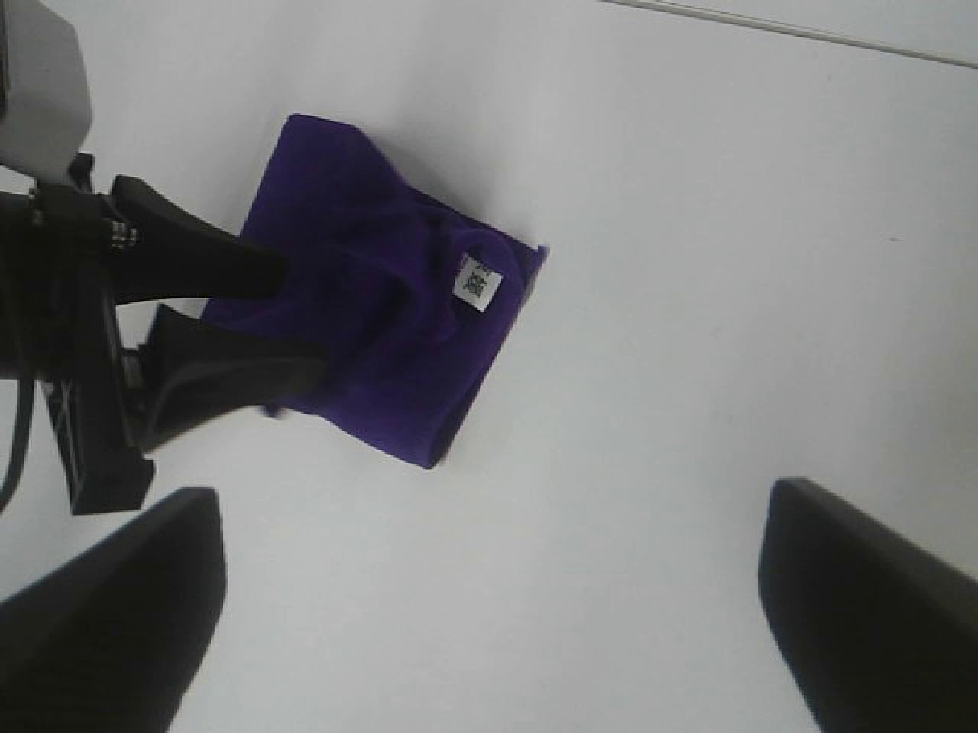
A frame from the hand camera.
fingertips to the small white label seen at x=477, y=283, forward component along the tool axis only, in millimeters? 263 millimeters in the pointing direction.
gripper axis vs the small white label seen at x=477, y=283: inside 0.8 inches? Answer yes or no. no
